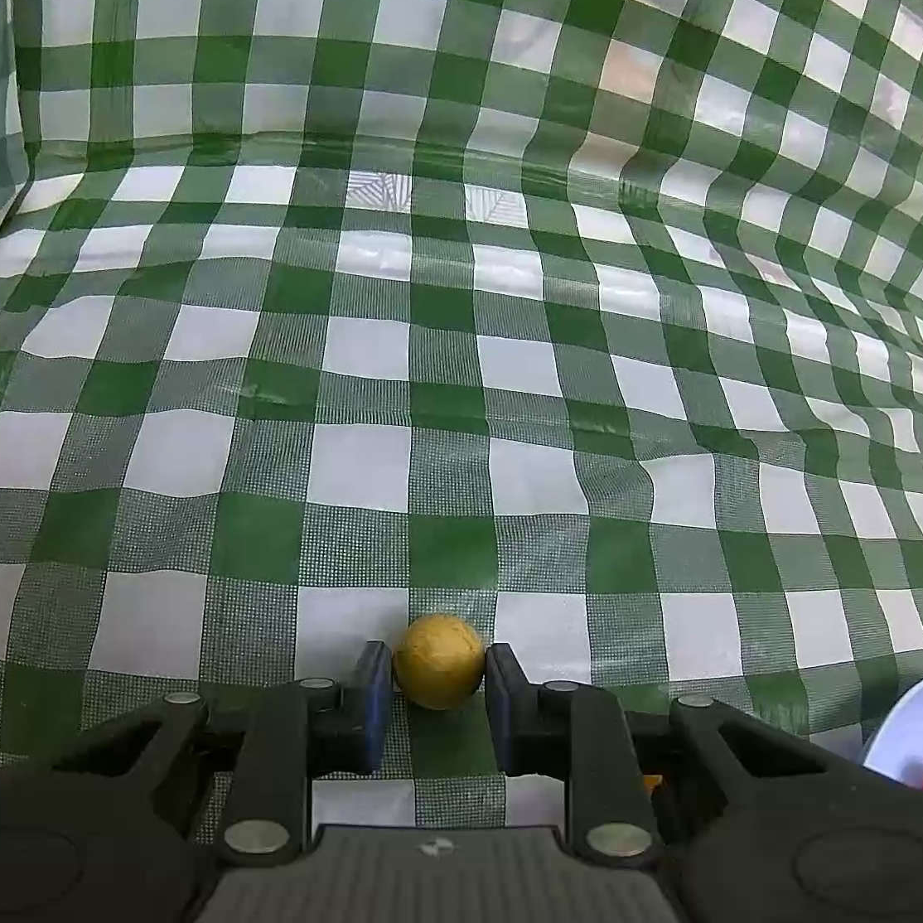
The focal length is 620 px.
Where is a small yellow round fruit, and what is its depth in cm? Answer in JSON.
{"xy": [440, 660], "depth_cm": 13.9}
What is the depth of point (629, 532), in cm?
21.3
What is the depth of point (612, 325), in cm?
26.7
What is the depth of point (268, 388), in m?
0.208
